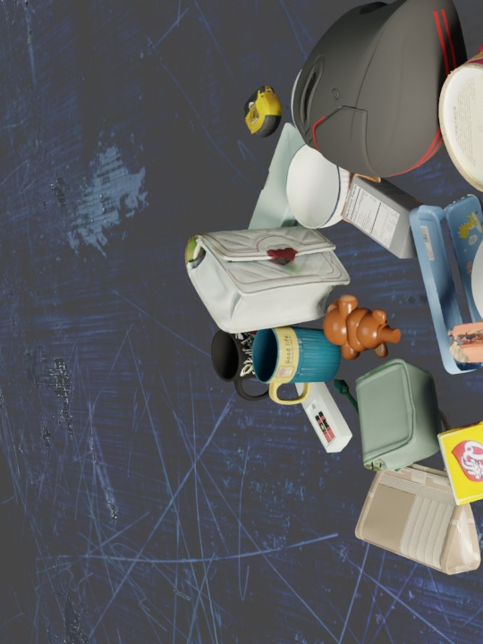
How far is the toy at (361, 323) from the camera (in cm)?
113.1
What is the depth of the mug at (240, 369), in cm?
129.3
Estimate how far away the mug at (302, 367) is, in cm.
119.2
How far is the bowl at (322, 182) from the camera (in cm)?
114.1
